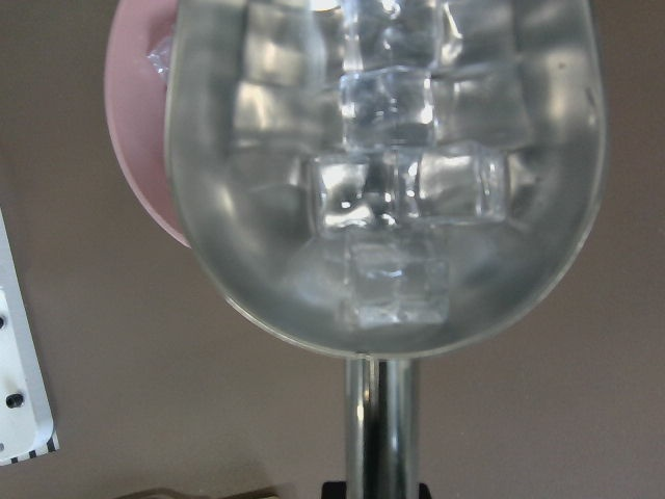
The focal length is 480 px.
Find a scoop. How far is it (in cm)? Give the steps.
Pixel: (334, 184)
Edge pixels: (193, 249), (579, 249)
Size in pixels = 579 - 193 = 386 px
Actual size ≈ 8.2 cm
Distance = focal length · actual size / size in pixels = 480 · 8.2 / 386 = 10.2 cm
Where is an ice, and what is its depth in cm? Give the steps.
Pixel: (396, 270)
Edge pixels: (345, 279), (447, 279)
Size in pixels = 447 - 345 = 102 px
Actual size ≈ 2.2 cm
Distance = focal length · actual size / size in pixels = 480 · 2.2 / 102 = 10.4 cm
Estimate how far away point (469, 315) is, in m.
0.101
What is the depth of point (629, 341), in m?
0.259
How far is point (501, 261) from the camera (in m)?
0.104
